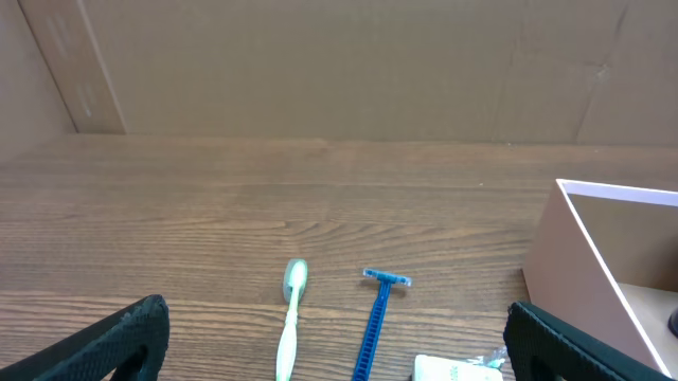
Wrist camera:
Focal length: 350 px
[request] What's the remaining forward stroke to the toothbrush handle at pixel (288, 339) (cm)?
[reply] Around 11.2 centimeters forward.
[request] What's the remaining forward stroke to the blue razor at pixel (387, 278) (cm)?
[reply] Around 17.3 centimeters forward.
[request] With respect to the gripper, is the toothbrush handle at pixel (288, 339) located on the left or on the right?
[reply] It's left for the toothbrush handle at pixel (288, 339).
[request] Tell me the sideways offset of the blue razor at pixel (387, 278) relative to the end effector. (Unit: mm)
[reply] 42 millimeters right to line up with the blue razor at pixel (387, 278).
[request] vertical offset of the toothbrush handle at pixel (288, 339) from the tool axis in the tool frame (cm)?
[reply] In the gripper's frame, the vertical correction needed to align with the toothbrush handle at pixel (288, 339) is 14.1 centimeters down.
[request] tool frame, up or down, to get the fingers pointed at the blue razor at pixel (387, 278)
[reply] In the end effector's frame, the vertical direction toward the blue razor at pixel (387, 278) is down.
